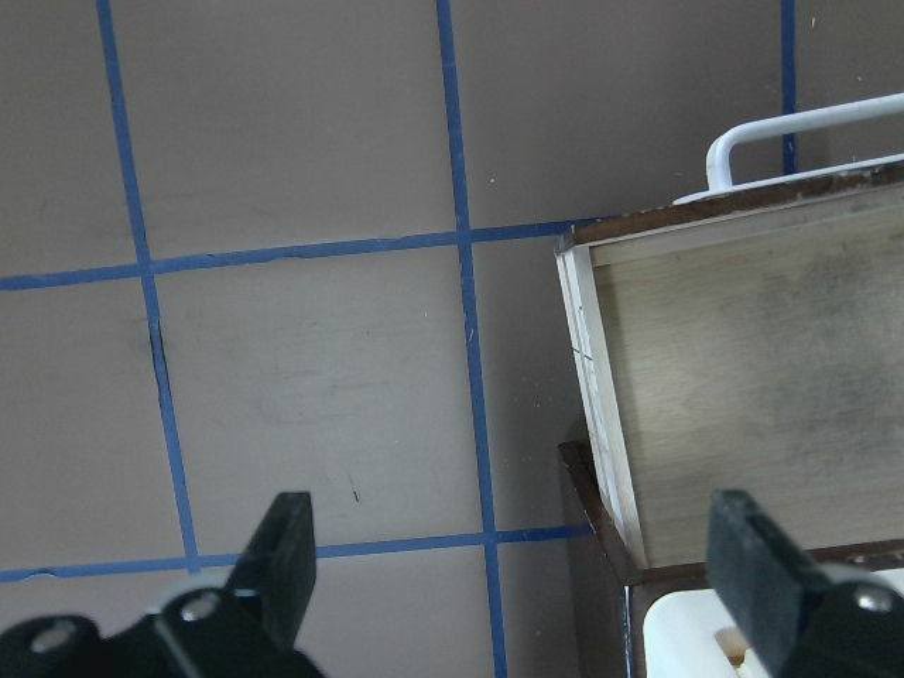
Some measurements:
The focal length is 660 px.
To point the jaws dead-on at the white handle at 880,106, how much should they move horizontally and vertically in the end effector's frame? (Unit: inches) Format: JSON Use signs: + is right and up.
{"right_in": 7.7, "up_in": 4.6}

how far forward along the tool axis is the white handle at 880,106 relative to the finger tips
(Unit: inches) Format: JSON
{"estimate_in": 8.1}

